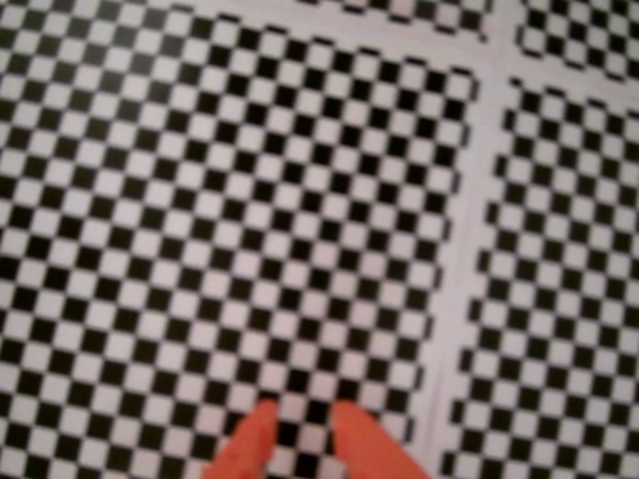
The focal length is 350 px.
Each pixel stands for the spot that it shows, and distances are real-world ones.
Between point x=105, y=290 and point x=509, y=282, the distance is 10.4 centimetres.
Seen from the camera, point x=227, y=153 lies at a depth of 9.1 centimetres.
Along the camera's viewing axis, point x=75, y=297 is 8.6 centimetres out.
